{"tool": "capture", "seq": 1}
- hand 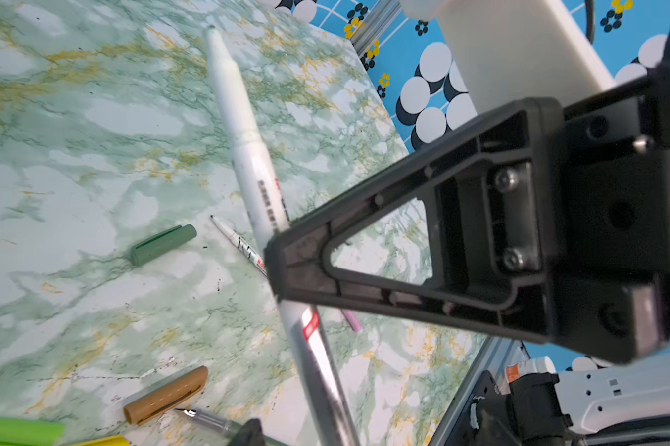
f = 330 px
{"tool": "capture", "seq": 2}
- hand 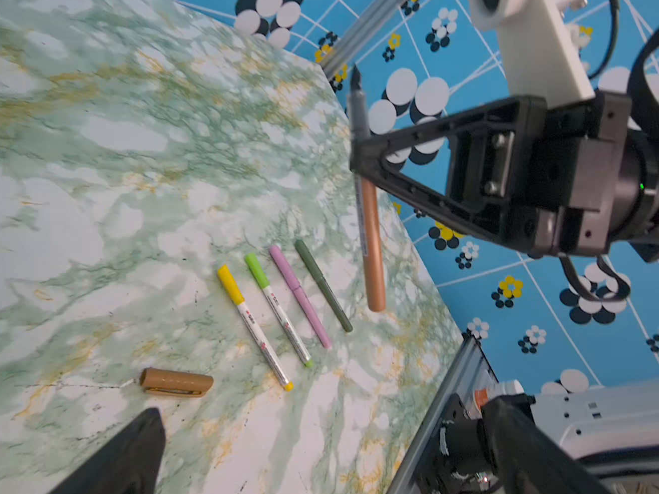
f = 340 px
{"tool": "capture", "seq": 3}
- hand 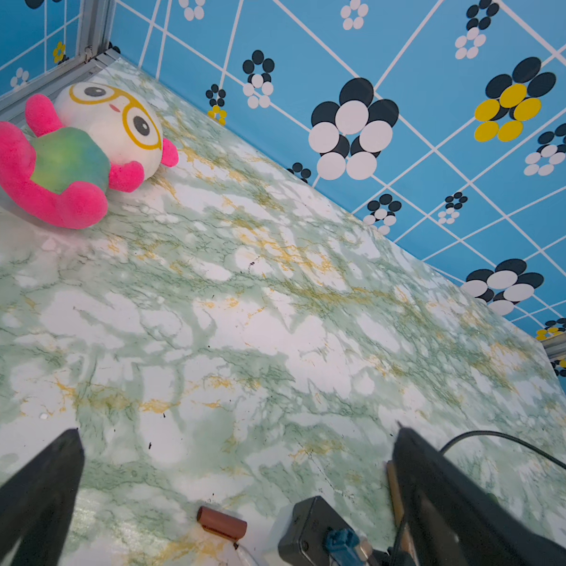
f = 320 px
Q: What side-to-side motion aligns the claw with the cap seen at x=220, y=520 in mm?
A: 11 millimeters left, approximately.
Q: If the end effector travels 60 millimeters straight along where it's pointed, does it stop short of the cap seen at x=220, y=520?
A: yes
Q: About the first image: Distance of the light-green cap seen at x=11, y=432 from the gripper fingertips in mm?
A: Estimated at 232 millimeters.
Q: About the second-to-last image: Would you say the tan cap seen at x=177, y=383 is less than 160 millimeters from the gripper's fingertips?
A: no
